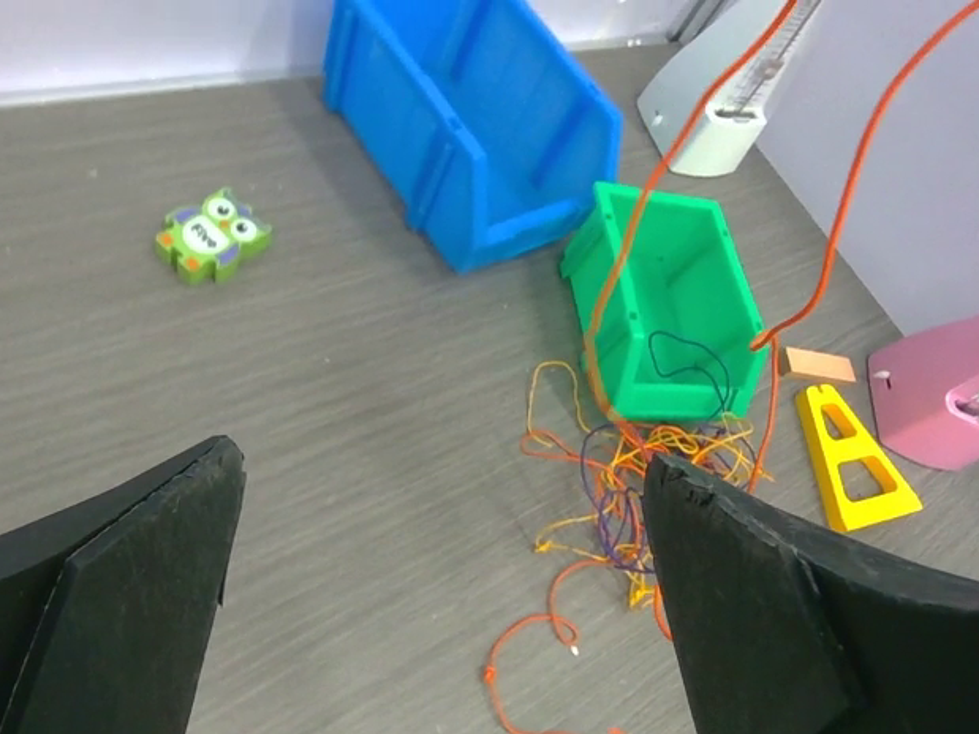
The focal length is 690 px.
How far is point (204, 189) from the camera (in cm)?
51.0
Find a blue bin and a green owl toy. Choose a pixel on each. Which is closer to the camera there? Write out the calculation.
Blue bin: pixel (443, 56), depth ~ 63.7 cm
Green owl toy: pixel (211, 236), depth ~ 47.1 cm
Depths: 47.1 < 63.7
Answer: green owl toy
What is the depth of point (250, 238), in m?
0.480
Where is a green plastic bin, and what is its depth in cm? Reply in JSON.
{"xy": [671, 363], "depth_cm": 58.0}
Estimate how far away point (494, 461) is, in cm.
48.5
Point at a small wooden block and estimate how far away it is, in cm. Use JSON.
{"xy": [807, 364], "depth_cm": 62.0}
